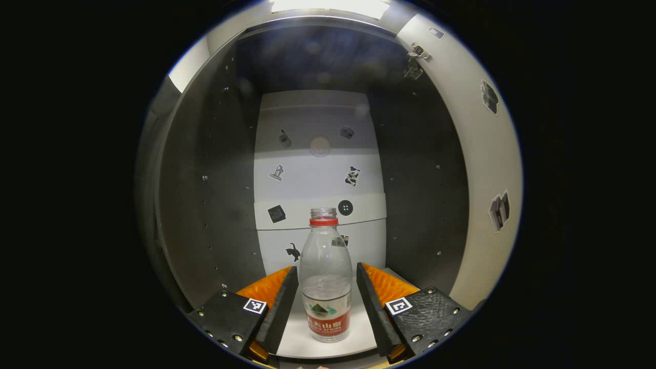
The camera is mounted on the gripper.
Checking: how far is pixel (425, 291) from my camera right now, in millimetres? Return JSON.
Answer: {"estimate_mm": 71}
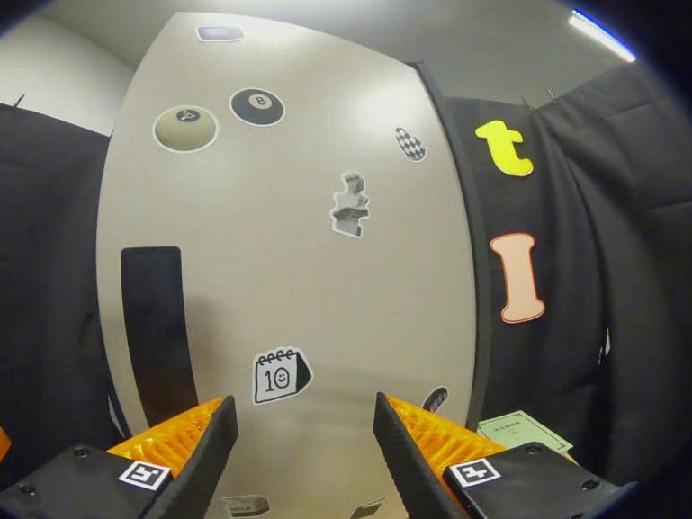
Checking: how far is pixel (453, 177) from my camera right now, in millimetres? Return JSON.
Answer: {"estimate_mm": 304}
